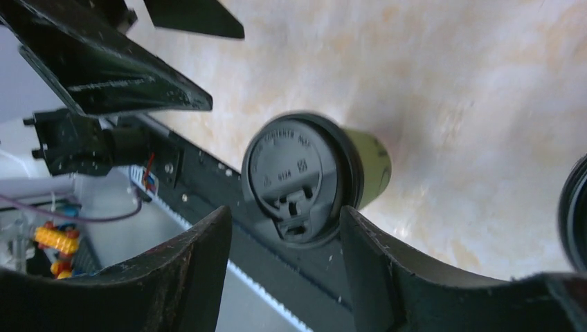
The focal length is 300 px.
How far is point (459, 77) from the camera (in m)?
0.232
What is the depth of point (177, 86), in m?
0.177
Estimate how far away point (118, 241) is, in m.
0.614
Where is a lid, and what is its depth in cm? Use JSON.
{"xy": [292, 178], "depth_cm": 18.9}
